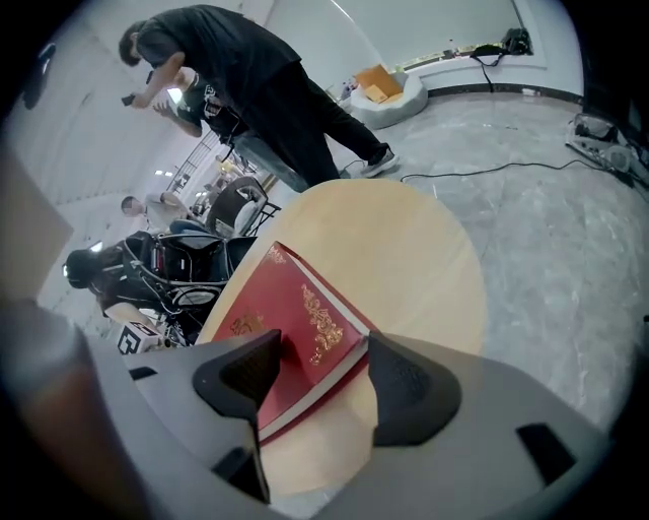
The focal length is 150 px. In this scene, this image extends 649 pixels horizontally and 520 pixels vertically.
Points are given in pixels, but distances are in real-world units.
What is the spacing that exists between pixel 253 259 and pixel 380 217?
0.327 m

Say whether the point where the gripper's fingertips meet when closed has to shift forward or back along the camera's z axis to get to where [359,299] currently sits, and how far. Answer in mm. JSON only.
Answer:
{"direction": "forward", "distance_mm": 36}

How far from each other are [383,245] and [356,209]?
76mm

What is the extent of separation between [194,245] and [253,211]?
0.522 m

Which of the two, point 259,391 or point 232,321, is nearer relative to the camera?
point 259,391

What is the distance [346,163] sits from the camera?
1.348 metres

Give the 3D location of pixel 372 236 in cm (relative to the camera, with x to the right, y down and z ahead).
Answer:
(5.6, -2.8, 16.5)

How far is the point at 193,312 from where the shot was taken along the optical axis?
506mm

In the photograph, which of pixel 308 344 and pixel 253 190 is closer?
pixel 308 344

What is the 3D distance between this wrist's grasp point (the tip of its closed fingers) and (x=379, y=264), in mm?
89

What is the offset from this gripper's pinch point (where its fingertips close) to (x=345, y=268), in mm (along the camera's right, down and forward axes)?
(33, -44, 64)

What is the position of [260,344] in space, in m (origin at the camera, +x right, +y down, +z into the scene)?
(-0.031, 0.042, 0.069)

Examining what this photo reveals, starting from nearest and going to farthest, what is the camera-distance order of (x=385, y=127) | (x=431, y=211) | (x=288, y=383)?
(x=288, y=383), (x=431, y=211), (x=385, y=127)

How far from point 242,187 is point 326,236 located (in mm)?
1198

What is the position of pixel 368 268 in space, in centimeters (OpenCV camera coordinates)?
(4.7, 0.8, 15.1)

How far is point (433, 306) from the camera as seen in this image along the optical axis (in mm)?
98

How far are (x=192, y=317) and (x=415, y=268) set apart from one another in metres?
0.785

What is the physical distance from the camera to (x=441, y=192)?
1.930ft

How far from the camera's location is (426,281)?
0.109 meters

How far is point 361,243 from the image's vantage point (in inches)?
6.73

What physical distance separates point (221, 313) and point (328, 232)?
38.2 cm

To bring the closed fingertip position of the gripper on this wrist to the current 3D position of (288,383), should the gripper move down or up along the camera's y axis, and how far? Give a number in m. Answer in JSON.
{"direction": "down", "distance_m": 0.037}

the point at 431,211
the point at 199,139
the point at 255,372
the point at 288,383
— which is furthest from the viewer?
the point at 199,139

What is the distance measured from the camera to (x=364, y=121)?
1321 mm

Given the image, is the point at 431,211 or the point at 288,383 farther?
the point at 431,211

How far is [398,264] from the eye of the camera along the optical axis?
13.2 centimetres

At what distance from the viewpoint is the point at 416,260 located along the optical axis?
4.79 inches
